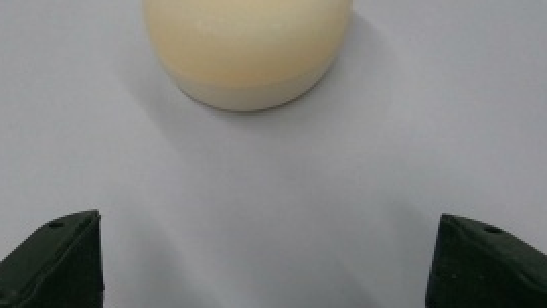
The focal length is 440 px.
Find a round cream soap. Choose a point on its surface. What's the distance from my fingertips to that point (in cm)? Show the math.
Where the fingertips would meet: at (257, 228), depth ≈ 11.2 cm
Round cream soap: at (248, 17), depth ≈ 12.0 cm
Forward = object depth − fingertip depth = 12.0 − 11.2 = 0.8 cm
Right of the fingertips ≈ -0.2 cm
Down from the fingertips ≈ -5.7 cm
Straight-line distance = √(forward² + right² + down²) = √(0.8² + (-0.2)² + (-5.7)²) = 5.8 cm
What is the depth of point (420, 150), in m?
0.136
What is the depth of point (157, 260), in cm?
12.7
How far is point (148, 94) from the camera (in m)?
0.153
